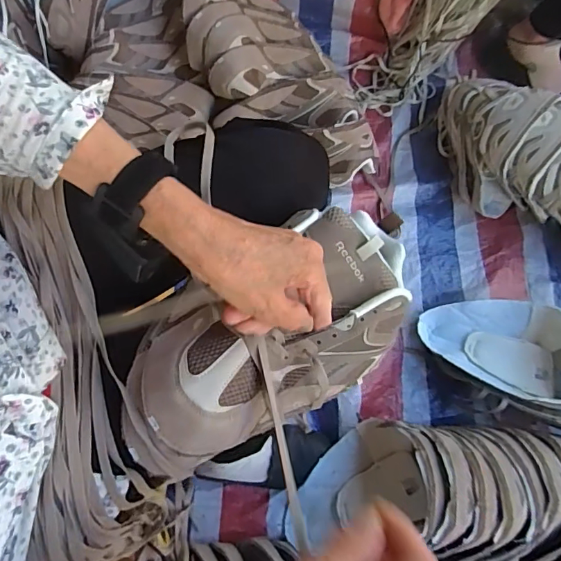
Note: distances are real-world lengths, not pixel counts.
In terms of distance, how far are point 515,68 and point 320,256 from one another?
997 mm

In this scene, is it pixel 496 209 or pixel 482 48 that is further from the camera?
pixel 482 48

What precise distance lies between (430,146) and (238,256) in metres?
0.812

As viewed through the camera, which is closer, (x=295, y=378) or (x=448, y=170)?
(x=295, y=378)

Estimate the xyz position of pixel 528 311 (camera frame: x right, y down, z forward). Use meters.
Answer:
(0.430, 0.047, 0.862)

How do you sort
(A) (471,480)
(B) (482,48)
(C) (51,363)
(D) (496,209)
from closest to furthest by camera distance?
(C) (51,363), (A) (471,480), (D) (496,209), (B) (482,48)

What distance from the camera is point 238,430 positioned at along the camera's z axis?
13.96 inches

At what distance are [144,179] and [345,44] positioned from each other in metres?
0.877

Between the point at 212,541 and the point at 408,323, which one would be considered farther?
the point at 408,323

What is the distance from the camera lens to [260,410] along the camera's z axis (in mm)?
373

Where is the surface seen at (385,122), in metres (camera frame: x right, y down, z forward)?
(0.213, -0.335, 0.948)

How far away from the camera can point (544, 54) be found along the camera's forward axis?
93.5cm

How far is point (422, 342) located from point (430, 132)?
447mm

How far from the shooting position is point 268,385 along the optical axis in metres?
0.375

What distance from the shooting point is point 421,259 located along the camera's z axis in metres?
0.911

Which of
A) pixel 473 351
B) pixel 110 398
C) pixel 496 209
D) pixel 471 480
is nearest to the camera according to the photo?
pixel 110 398

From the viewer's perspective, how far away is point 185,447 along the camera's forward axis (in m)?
0.331

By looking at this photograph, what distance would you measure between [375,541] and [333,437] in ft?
1.562

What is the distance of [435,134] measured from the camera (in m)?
0.983

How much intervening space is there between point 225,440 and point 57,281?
185mm

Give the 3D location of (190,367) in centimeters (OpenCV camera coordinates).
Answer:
(-6.9, 6.2, 33.6)

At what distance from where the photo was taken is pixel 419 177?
0.932 m

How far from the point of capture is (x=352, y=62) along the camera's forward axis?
0.999m
